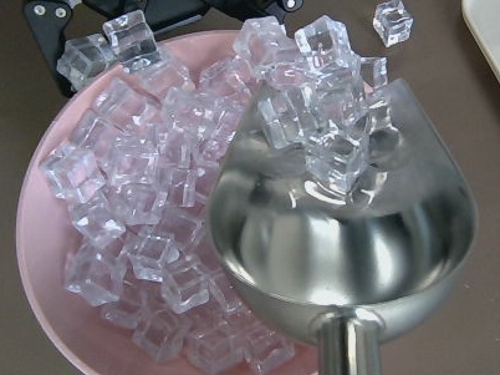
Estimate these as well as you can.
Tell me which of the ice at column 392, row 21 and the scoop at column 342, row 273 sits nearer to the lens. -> scoop
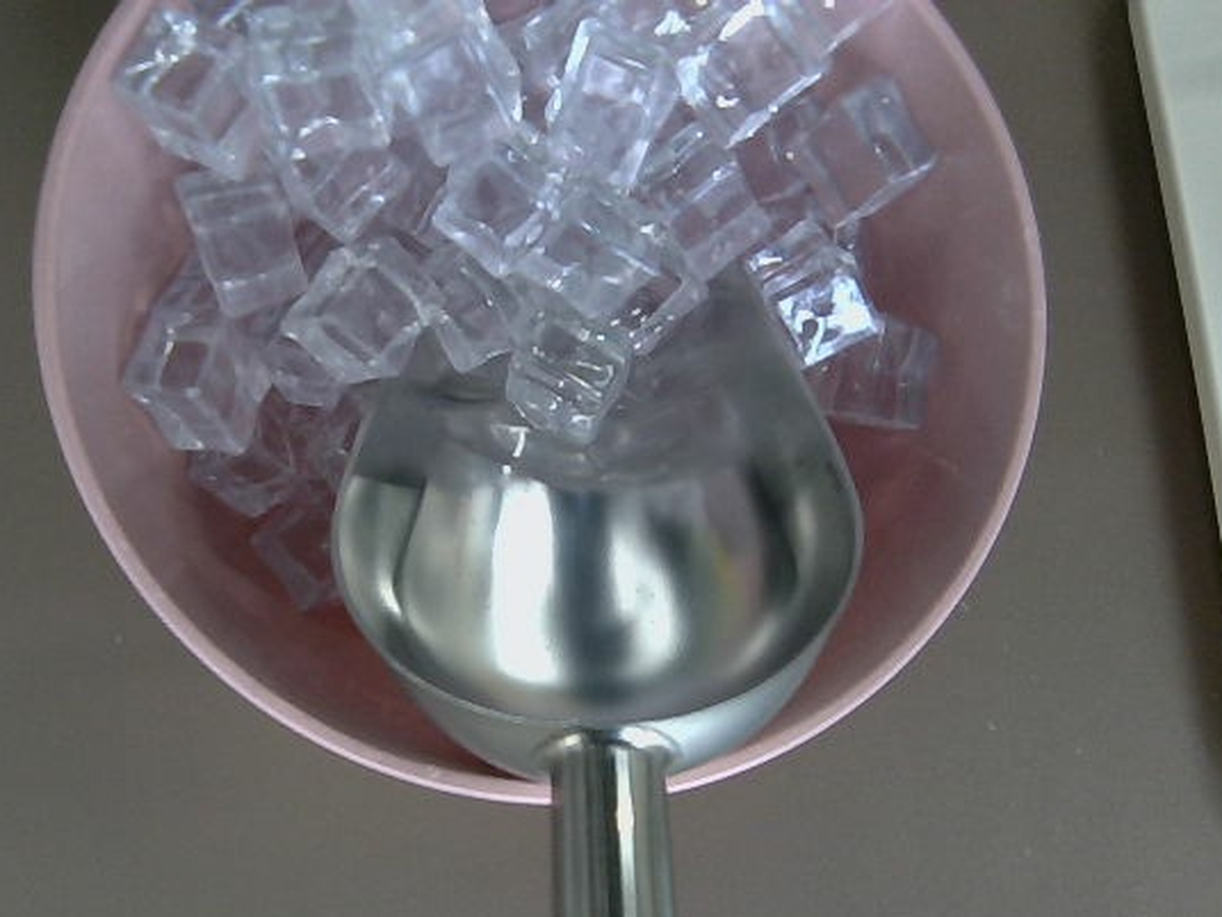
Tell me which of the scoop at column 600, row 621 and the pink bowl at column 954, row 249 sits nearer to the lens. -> scoop
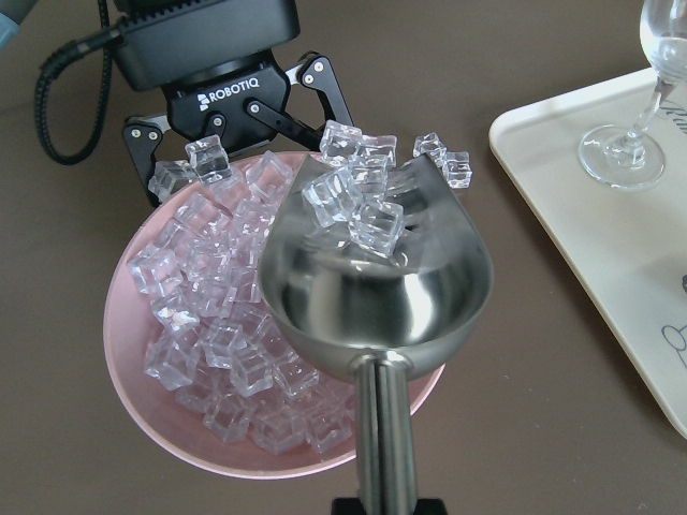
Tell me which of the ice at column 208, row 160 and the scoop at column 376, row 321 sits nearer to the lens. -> scoop
